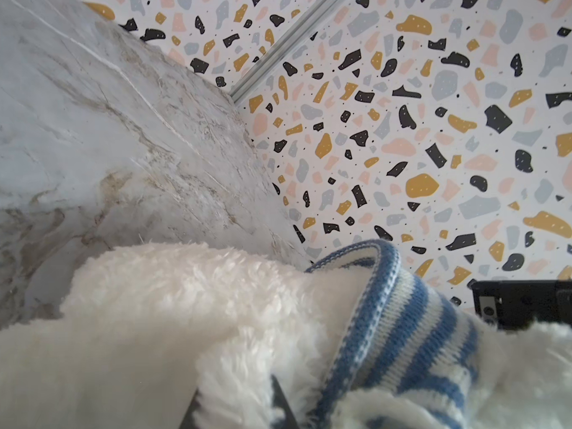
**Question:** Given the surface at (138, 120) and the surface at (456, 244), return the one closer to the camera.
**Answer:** the surface at (138, 120)

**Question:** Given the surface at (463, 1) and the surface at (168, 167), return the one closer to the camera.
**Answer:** the surface at (168, 167)

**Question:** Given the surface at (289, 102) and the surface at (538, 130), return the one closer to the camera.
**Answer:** the surface at (538, 130)

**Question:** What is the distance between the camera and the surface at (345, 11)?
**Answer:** ~797 millimetres

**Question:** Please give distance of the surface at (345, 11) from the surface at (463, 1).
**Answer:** ~249 millimetres

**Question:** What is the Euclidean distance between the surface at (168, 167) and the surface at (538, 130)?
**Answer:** ~754 millimetres

